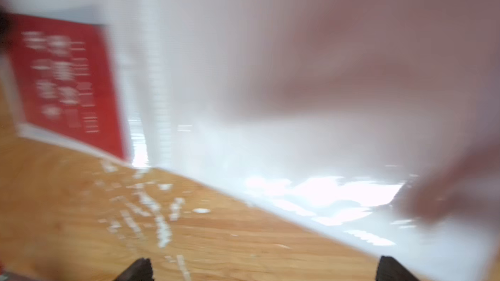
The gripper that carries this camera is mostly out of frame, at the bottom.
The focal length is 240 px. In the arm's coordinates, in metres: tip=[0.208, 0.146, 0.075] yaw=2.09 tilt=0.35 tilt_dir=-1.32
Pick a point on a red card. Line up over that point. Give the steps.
Red card: at (57, 52)
Going straight down, the gripper lands at: (303, 182)
Gap right in the image ~ -0.199 m
Gap up in the image ~ 0.071 m
Image right, in the arm's axes = (cos(yaw), sin(yaw)) = (cos(2.09), sin(2.09)) = (-0.496, 0.868)
Image up, in the arm's axes = (-sin(yaw), cos(yaw)) = (-0.868, -0.496)
Move = gap right * image right + gap up * image up = -0.199 * (-0.496, 0.868) + 0.071 * (-0.868, -0.496) = (0.037, -0.208) m
Target = tip + move = (0.208, 0.146) + (0.037, -0.208) = (0.245, -0.062) m
Distance to move = sqrt(0.037**2 + (-0.208)**2) = 0.211 m
Lined up before moving (within 0.02 m)? 0.211 >= 0.02, so no
